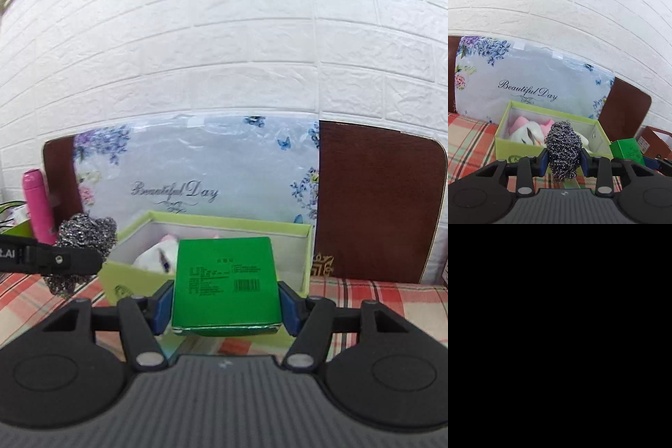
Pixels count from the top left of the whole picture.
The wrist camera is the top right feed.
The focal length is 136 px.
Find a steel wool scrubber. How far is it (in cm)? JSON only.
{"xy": [563, 149], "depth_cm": 13.3}
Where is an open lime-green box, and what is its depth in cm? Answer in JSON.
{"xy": [503, 140], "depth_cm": 23.3}
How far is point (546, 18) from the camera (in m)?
0.296
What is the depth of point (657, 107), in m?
0.508
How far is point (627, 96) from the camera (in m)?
0.429
